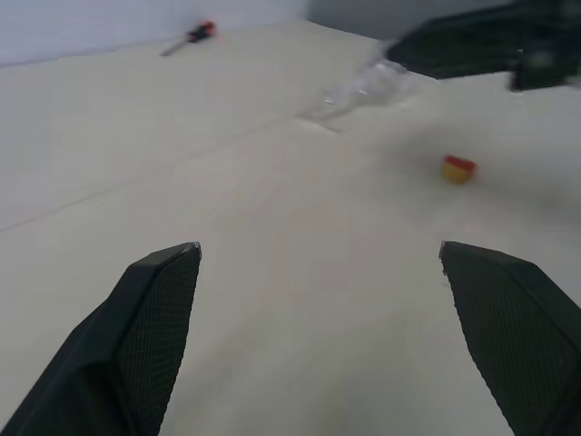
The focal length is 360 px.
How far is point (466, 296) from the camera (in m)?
0.09
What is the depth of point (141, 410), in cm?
6.4
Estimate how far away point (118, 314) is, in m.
0.06
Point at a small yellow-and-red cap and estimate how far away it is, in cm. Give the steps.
Pixel: (458, 169)
Edge pixels: (454, 184), (460, 158)
Span in pixels = √((460 − 454)² + (184 − 158)²) = 27 px
Actual span ≈ 2.5 cm
Distance = focal length × actual span ÷ span in pixels = 360 × 2.5 ÷ 27 = 33.3 cm
